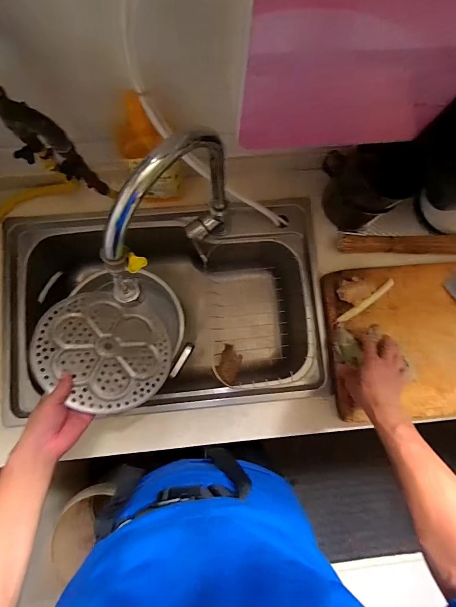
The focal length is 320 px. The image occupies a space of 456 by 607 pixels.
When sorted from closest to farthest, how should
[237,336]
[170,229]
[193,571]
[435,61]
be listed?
[193,571] → [435,61] → [170,229] → [237,336]

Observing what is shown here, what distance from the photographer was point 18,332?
0.67 m

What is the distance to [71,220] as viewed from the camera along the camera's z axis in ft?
2.48

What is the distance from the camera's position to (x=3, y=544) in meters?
0.37

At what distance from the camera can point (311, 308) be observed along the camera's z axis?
710mm

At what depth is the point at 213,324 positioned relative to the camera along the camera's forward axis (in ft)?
2.81

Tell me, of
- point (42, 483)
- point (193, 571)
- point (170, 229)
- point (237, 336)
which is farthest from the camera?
point (237, 336)

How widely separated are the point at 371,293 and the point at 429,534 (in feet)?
1.34

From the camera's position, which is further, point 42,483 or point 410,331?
point 410,331

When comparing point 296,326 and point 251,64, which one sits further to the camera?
point 296,326

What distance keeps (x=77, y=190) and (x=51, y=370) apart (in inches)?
17.13

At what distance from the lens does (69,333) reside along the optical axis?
59.1 centimetres

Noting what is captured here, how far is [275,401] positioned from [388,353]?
244 millimetres

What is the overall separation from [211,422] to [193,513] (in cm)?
33.6

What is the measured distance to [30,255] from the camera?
2.301ft

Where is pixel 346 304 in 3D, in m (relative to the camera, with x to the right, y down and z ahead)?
(0.241, 0.003, 0.656)

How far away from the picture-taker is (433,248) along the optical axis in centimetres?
69.7

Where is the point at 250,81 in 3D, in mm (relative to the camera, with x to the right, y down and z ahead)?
(46, -449, 654)

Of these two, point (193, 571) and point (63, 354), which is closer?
point (193, 571)

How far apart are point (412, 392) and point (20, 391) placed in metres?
0.79

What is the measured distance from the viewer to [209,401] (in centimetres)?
69.3

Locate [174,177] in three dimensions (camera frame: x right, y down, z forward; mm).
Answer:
(-102, -237, 610)

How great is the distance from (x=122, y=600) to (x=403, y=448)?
383mm
